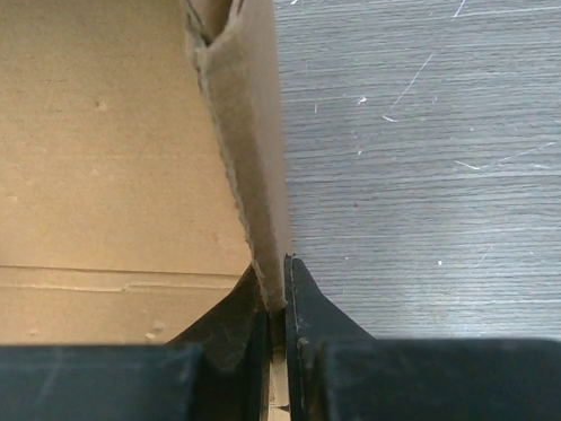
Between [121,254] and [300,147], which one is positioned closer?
[121,254]

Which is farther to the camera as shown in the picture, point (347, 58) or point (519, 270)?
point (347, 58)

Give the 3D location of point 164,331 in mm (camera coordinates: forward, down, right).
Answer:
(228, 62, -60)

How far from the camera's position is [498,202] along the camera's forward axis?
22.8cm

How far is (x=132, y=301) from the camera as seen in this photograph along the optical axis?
232 mm

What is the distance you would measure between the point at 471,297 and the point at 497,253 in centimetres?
2.6

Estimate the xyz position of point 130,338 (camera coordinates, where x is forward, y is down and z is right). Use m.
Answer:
(0.227, 0.066, -0.077)

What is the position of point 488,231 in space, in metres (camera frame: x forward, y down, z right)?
(0.227, 0.011, 0.107)

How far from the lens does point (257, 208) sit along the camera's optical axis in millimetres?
90

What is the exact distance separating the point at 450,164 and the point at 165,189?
0.148m

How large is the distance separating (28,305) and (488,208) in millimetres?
248

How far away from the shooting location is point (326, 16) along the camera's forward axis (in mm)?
251

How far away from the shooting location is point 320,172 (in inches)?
9.47

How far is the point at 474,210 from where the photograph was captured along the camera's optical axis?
229mm

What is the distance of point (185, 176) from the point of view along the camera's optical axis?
0.550ft

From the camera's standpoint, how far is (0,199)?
189 mm

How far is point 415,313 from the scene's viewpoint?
22.7 cm

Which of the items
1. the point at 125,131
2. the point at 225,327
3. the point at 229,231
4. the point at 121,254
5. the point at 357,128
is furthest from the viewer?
the point at 357,128

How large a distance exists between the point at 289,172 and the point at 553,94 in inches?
5.72

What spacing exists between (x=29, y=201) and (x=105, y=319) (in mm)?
76

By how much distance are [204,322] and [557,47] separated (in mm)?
243

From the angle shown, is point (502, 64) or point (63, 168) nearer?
point (63, 168)

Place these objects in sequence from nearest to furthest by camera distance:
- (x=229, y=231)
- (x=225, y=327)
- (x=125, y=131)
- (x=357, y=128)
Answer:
(x=225, y=327) < (x=125, y=131) < (x=229, y=231) < (x=357, y=128)
